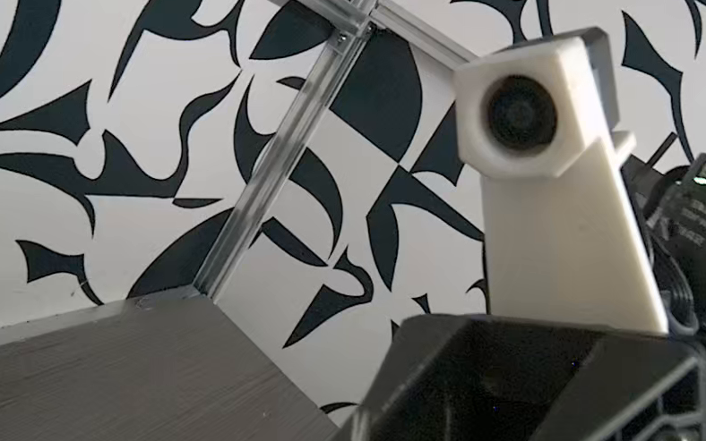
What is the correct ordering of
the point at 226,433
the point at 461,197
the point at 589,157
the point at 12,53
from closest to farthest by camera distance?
the point at 589,157 → the point at 12,53 → the point at 226,433 → the point at 461,197

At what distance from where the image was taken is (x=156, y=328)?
28.44 inches

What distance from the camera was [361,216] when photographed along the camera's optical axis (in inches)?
32.69

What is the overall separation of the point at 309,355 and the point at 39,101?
0.503 metres

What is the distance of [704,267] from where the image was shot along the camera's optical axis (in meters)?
0.213

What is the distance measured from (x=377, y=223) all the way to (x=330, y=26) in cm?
25.6

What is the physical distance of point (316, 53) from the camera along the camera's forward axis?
80.1 cm

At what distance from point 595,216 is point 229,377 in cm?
63.0

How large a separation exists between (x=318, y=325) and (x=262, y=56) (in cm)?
36.0

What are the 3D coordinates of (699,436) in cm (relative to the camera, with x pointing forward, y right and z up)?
(13.5, 7.5, -4.4)

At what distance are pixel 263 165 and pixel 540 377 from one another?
724mm

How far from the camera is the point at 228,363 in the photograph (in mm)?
755

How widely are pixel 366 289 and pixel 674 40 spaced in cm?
46.9

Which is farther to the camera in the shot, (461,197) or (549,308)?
(461,197)

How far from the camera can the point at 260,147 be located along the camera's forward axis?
2.713 ft

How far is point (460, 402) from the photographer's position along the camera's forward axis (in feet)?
0.558

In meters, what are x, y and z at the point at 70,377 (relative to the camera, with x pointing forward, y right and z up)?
(0.581, -0.271, -0.139)

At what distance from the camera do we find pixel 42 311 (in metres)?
0.647

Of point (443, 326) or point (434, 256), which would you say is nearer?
point (443, 326)

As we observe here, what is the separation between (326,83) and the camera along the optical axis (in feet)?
2.704

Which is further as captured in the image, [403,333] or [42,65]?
[42,65]

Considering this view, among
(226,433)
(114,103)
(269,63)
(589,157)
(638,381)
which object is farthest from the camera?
(269,63)

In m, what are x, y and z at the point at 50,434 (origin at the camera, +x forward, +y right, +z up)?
(0.515, -0.256, -0.168)
